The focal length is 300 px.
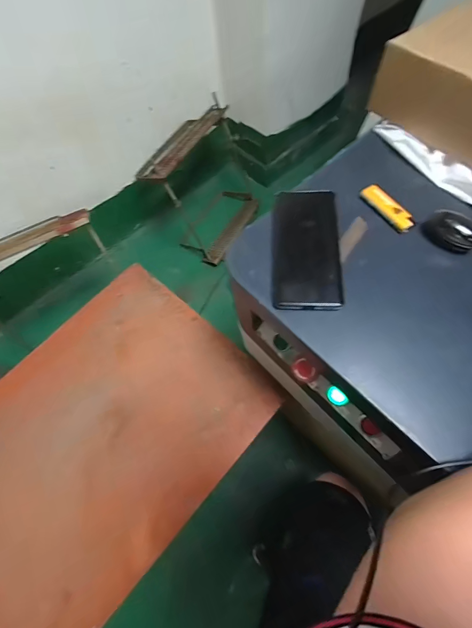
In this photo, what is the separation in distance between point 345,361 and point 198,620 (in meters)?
0.85

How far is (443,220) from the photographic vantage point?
0.35 m

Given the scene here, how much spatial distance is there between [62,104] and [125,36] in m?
0.31

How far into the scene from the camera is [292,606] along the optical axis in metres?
0.41

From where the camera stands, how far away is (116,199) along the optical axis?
1.48 metres

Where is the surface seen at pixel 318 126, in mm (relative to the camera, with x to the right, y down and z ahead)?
(400, -913, 1467)

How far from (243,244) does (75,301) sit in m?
1.42

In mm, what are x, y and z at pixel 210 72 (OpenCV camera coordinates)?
(-104, -971, 1215)

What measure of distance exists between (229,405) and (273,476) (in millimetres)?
556

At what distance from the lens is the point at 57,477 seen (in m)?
0.60

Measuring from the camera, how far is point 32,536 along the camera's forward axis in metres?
0.56

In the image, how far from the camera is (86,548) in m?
0.55

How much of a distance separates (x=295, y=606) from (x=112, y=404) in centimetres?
46.3

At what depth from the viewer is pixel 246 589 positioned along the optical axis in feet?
2.90

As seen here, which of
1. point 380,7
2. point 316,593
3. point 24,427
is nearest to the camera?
point 316,593

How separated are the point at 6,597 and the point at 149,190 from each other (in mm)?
1430

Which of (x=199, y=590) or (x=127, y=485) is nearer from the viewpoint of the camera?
(x=127, y=485)

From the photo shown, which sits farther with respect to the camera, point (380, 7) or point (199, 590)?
point (380, 7)

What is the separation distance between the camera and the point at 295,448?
104.9 cm

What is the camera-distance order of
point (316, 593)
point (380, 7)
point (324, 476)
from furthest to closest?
point (380, 7)
point (324, 476)
point (316, 593)

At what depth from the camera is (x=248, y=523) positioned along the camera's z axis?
96.5cm

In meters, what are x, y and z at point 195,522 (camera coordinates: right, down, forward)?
(-0.124, 0.643, 0.932)
